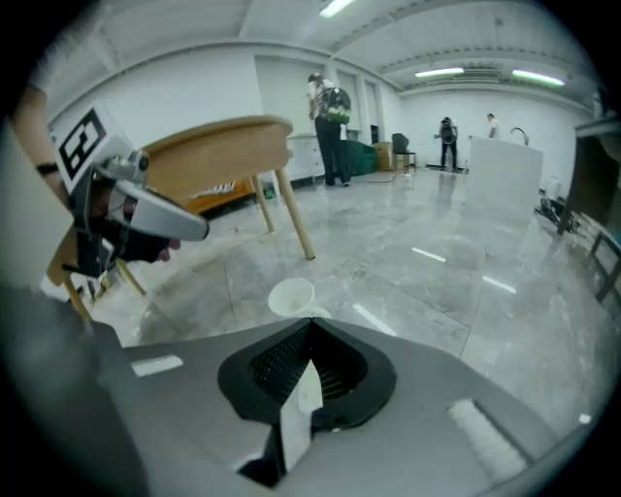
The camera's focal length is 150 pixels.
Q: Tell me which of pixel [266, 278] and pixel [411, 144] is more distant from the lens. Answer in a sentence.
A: Between pixel [411, 144] and pixel [266, 278], the one that lies farther from the camera is pixel [411, 144].
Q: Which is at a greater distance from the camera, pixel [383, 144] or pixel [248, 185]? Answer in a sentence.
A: From the camera's viewpoint, the farther of pixel [383, 144] and pixel [248, 185] is pixel [383, 144].
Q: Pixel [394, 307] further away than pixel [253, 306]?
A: No
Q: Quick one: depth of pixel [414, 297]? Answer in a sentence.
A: Relative to the camera, pixel [414, 297] sits at a depth of 0.317 m.
